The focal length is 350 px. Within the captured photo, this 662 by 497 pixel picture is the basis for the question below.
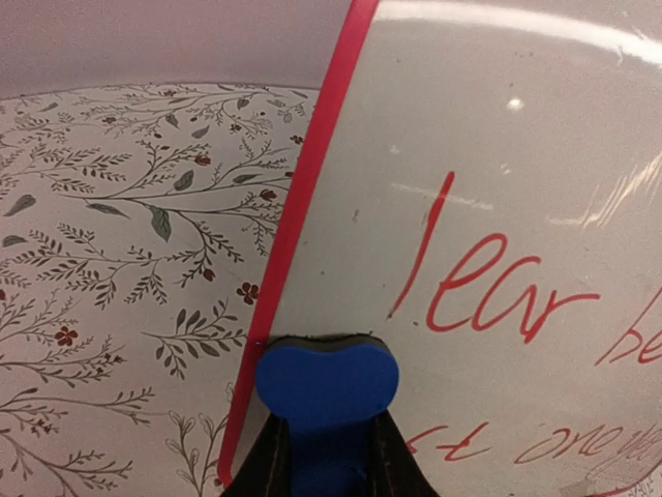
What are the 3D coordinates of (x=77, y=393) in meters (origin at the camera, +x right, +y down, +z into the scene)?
(-0.142, 0.085, 0.152)

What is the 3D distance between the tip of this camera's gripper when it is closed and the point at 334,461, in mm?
13

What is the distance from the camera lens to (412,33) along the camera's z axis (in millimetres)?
72

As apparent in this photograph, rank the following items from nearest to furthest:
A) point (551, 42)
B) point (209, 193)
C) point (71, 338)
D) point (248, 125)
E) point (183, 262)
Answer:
point (551, 42)
point (71, 338)
point (183, 262)
point (209, 193)
point (248, 125)

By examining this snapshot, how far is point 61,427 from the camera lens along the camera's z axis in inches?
5.37

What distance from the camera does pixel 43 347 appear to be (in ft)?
0.52

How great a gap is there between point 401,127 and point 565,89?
5.1 centimetres

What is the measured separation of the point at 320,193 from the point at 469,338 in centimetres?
6.4

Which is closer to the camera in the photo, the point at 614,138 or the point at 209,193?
the point at 614,138

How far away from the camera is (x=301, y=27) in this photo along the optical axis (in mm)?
441

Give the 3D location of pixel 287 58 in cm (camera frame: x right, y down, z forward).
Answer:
(-6.1, -27.5, 47.2)

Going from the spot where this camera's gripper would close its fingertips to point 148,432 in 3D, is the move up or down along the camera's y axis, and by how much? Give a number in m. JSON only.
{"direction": "down", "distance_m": 0.050}

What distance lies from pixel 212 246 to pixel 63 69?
353 millimetres

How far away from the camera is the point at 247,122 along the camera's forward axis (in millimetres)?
381

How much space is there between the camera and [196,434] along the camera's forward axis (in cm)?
16.5

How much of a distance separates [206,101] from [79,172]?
186 mm

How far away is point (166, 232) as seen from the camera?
9.74 inches

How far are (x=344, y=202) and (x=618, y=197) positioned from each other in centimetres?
9.1

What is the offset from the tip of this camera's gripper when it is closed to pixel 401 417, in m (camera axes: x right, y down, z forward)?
(0.025, 0.007, 0.015)

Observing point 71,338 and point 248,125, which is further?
point 248,125

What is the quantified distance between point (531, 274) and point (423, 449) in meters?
0.08

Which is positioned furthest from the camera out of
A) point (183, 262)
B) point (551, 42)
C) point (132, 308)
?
point (183, 262)

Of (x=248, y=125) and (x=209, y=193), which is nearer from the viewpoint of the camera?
(x=209, y=193)

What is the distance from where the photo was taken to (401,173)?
8.4cm

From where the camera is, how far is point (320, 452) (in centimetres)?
8.3

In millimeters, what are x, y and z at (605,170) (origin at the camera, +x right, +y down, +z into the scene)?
(86, -23, 84)

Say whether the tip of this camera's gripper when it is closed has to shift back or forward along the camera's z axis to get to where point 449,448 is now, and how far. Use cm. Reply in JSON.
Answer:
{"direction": "forward", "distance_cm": 2.3}
